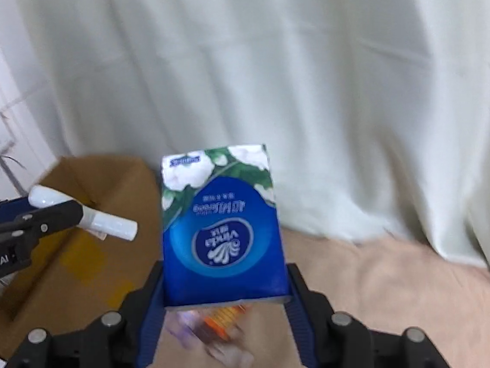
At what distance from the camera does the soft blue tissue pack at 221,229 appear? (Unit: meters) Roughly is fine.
0.11 m.
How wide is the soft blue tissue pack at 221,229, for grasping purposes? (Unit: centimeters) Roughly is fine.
5 cm.
